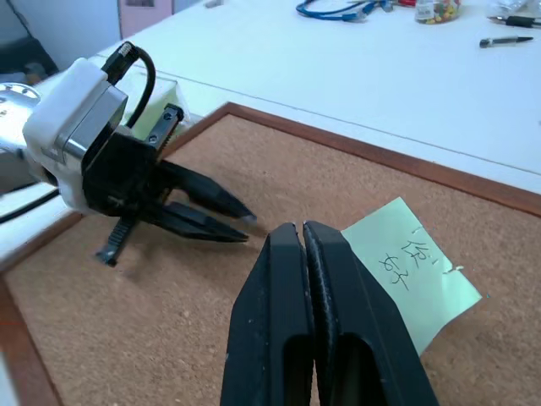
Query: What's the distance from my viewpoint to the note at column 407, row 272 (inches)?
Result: 7.5
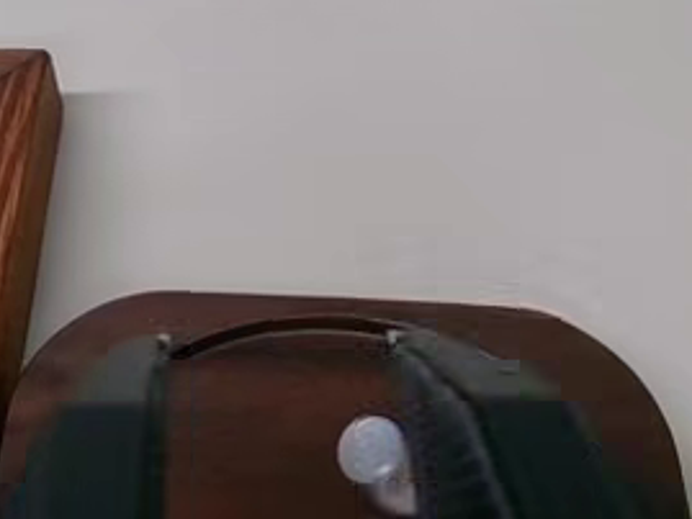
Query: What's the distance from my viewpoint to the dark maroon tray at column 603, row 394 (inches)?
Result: 6.0
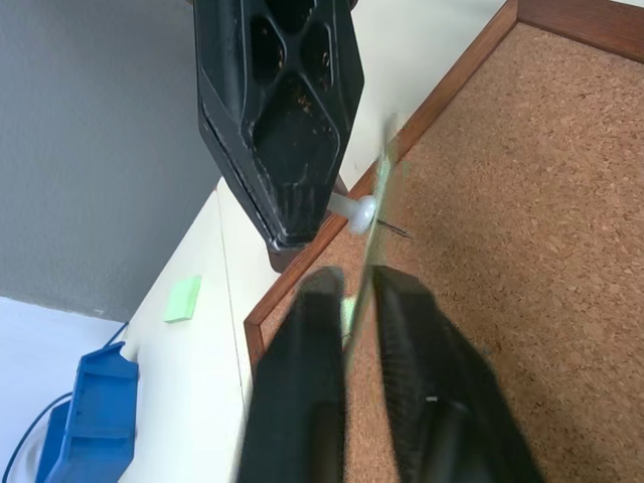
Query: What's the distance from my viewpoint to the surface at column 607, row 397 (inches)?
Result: 4.9
